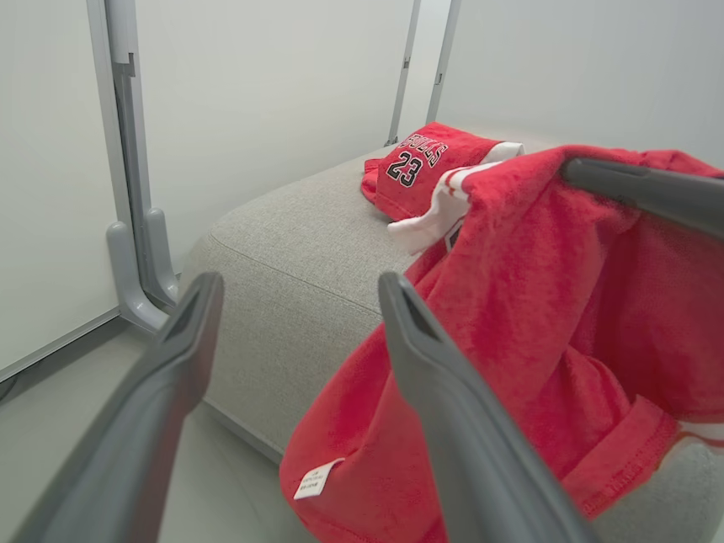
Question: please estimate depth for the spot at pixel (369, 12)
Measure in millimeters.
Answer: I'd estimate 1100 mm.

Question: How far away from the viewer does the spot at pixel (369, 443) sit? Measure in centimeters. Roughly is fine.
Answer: 22 cm.

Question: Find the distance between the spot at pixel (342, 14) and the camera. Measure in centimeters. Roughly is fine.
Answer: About 100 cm.

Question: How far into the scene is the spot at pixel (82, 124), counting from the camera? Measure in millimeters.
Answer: It's about 540 mm away.

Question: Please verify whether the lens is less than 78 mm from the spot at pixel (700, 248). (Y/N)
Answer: N

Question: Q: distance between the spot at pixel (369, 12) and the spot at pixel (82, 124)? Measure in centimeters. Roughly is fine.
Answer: roughly 86 cm

